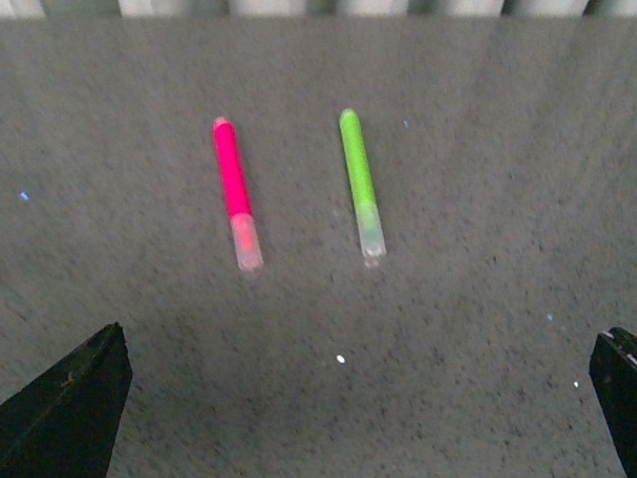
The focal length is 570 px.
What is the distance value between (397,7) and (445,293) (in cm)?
33.8

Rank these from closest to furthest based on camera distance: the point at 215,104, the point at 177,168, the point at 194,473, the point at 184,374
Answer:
the point at 194,473 → the point at 184,374 → the point at 177,168 → the point at 215,104

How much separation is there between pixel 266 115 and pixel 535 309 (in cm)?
24.1

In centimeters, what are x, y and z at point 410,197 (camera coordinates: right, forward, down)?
(6.4, 40.0, -3.0)

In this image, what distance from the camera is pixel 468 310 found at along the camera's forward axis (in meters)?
0.349

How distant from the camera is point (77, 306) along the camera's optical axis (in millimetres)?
333

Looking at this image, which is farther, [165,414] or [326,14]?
[326,14]

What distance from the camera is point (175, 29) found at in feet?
1.653

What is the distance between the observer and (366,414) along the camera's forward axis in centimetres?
30.5

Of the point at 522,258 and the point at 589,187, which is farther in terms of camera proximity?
the point at 589,187

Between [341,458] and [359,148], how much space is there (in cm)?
21.3

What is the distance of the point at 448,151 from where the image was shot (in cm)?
43.1

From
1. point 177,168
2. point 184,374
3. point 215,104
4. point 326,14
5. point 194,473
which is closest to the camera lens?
point 194,473

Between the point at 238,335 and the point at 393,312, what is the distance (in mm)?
93

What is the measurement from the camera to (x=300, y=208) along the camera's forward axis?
38.8cm

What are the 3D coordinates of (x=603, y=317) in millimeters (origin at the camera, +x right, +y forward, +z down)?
(173, 349, 48)

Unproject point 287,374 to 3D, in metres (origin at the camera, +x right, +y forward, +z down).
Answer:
(-0.017, 0.316, 0.075)

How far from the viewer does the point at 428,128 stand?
17.56 inches

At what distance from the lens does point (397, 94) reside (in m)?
0.470

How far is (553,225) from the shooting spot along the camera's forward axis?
393 mm

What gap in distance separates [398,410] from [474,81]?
30.6cm

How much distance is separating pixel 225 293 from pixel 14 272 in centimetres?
13.1
